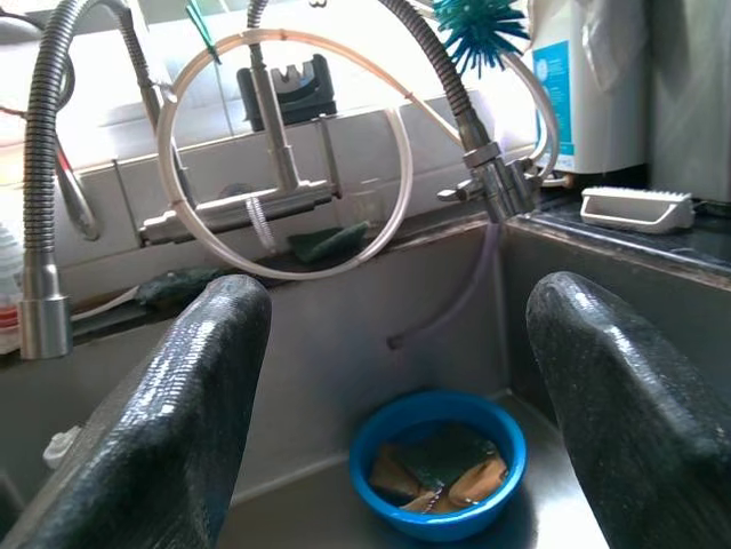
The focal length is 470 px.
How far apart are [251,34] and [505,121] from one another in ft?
0.884

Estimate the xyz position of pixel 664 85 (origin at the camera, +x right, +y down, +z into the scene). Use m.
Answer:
(0.232, -0.148, 0.351)

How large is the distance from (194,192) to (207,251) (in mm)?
61

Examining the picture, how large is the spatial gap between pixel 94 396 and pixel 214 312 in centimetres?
39.7

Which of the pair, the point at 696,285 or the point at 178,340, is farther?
the point at 696,285

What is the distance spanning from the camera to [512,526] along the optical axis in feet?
1.247

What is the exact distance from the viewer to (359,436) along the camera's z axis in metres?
0.450

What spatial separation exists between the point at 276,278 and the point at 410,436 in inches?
8.49

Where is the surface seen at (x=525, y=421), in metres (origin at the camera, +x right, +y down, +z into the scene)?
(0.169, 0.159, 0.484)

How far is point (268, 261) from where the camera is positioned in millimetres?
428

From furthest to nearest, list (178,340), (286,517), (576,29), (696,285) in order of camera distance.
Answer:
1. (286,517)
2. (576,29)
3. (696,285)
4. (178,340)

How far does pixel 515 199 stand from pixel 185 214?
26.6 centimetres

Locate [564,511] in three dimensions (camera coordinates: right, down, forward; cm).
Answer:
(16.7, 20.2, 38.1)

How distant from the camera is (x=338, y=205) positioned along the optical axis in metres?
0.453

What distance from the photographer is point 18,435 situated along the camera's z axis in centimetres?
39.0

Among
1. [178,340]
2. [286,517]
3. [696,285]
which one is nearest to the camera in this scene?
[178,340]

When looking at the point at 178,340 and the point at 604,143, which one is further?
the point at 604,143

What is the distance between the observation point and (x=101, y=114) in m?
0.468

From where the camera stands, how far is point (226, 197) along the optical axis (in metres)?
0.444

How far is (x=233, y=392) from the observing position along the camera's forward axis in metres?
0.074

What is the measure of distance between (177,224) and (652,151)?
1.350 feet

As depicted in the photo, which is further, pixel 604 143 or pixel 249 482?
pixel 249 482

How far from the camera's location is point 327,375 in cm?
45.8
